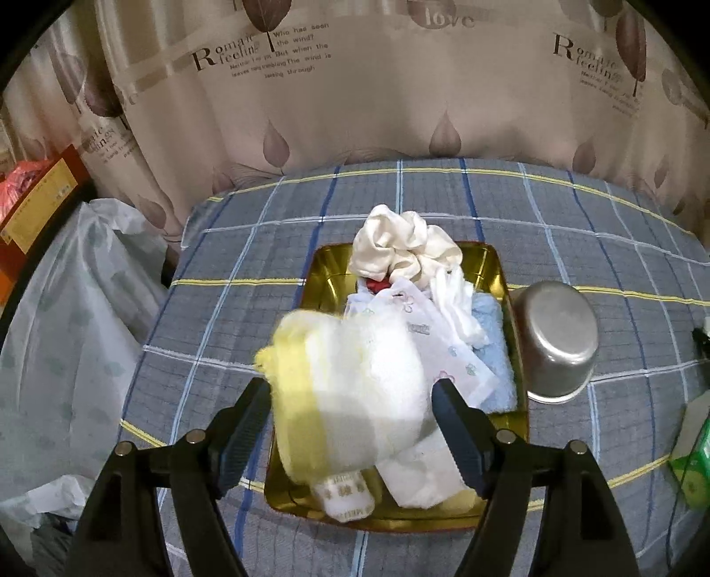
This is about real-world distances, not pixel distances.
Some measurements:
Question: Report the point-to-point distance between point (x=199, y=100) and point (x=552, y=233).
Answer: ~59.1 cm.

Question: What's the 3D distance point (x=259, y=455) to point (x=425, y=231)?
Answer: ~23.9 cm.

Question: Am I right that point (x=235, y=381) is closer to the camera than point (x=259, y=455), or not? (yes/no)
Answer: No.

